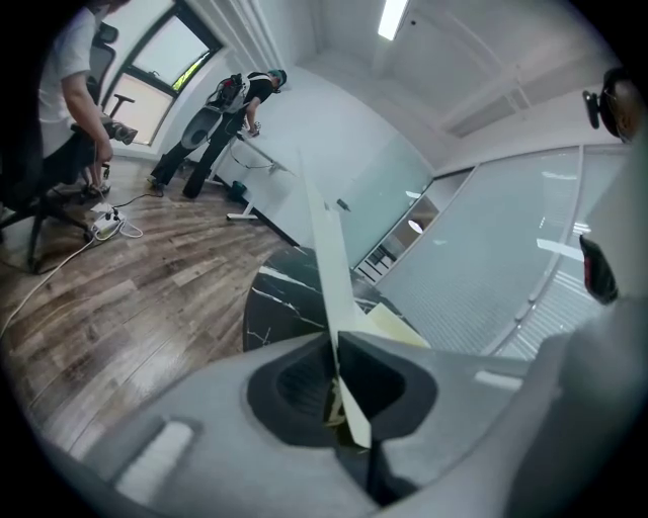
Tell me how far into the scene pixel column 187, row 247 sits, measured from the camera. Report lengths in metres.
0.879 m
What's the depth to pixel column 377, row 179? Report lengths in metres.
1.864 m
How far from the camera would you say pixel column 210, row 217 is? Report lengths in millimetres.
1316 mm
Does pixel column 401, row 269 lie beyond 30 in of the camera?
yes
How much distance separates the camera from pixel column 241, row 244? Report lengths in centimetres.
140.0 cm
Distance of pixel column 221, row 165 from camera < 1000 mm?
no
